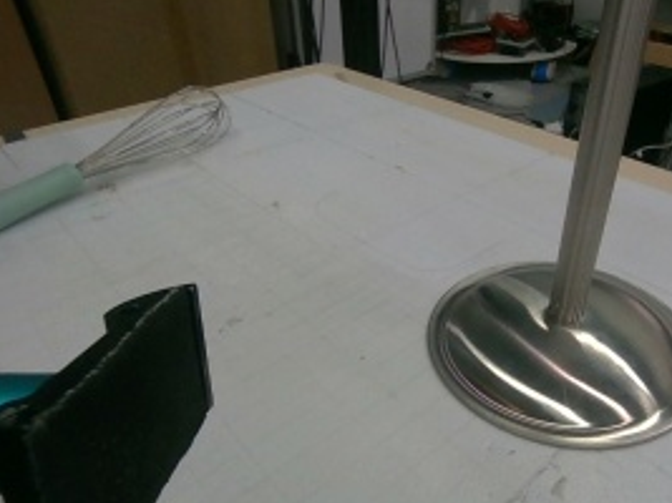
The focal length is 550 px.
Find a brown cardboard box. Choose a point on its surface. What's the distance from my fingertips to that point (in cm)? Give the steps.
Where the fingertips would meet: pixel (450, 312), depth ≈ 11.2 cm
Brown cardboard box: pixel (139, 36), depth ≈ 177.0 cm
Forward = object depth - fingertip depth = 177.0 - 11.2 = 165.8 cm
Right of the fingertips ≈ -88.1 cm
Down from the fingertips ≈ -80.4 cm
Straight-line distance = √(forward² + right² + down²) = √(165.8² + (-88.1)² + (-80.4)²) = 204.2 cm
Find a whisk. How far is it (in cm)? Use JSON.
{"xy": [182, 124], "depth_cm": 59.9}
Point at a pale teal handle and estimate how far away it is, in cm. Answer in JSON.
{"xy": [6, 207], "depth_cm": 41.5}
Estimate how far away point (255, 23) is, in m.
2.005
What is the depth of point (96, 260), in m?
0.378
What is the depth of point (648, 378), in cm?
26.6
